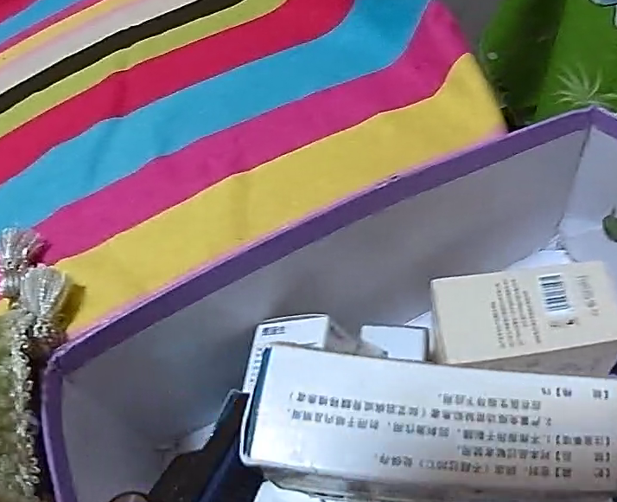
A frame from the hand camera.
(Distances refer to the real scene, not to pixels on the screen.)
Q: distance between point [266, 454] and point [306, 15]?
That's roughly 34.4 cm.
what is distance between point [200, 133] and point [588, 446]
Roughly 26.2 cm in a straight line.
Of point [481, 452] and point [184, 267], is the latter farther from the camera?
yes
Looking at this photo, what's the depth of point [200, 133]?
Close to 29.6 cm.
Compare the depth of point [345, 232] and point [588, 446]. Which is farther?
Point [345, 232] is the more distant one.
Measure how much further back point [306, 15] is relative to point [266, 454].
By about 27.3 cm.
